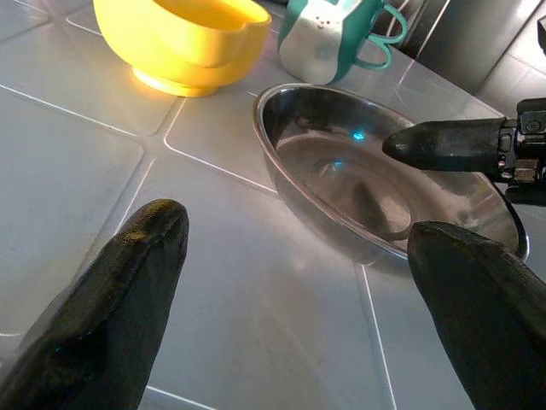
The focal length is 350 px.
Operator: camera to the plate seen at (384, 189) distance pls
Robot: 22.1 centimetres
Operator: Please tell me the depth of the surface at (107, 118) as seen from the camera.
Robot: 18.3 centimetres
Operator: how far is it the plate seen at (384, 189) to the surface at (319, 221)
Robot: 8.4 centimetres
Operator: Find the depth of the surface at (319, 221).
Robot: 15.6 centimetres
